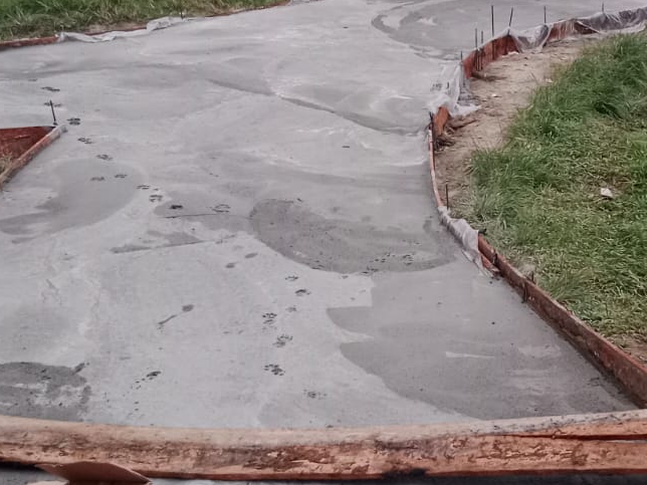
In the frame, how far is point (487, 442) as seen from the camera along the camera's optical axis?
8.88ft

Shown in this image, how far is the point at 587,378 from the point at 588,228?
1.17 metres

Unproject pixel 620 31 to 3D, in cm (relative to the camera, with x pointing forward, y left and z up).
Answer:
(766, -229, 163)

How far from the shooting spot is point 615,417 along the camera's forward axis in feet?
9.02

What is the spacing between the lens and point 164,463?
8.89ft

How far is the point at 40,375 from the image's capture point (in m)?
3.28

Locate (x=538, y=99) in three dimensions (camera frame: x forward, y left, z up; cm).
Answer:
(580, -125, 82)

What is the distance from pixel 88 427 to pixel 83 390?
361 mm

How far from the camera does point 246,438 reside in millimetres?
2774

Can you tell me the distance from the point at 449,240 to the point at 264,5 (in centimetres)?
460

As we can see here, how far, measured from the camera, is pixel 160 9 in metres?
7.95

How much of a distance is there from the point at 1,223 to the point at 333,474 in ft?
7.31

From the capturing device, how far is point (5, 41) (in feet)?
22.6

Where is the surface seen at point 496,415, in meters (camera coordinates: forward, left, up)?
(3.01, -0.51, -0.50)

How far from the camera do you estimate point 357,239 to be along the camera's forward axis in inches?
164

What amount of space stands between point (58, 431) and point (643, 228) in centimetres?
250

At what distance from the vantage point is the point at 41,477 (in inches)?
108
